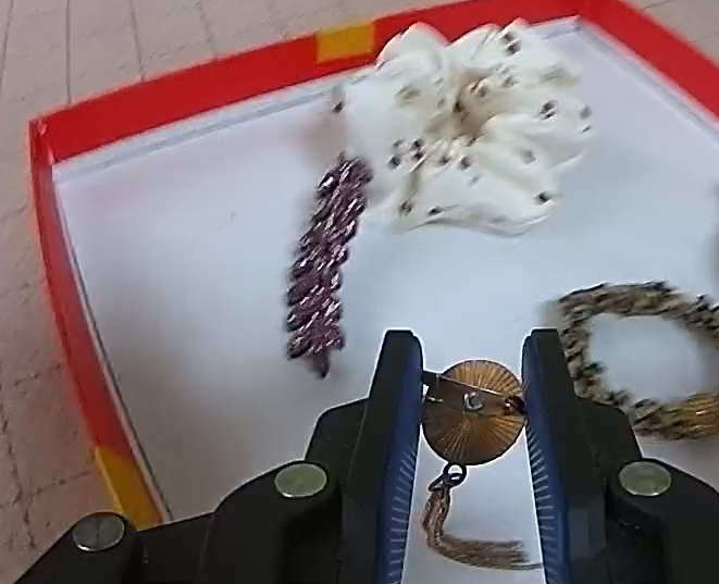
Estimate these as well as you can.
**Question:** Is the surface at (693, 429) nearer to the point the photo was taken from than the surface at (479, 235)?
**Answer:** Yes

**Question:** Is the surface at (683, 98) nearer to the point the photo was taken from than the surface at (56, 401)?
**Answer:** No

**Question:** Is the surface at (249, 123) nearer to the point the photo was taken from than the surface at (84, 26)?
**Answer:** Yes

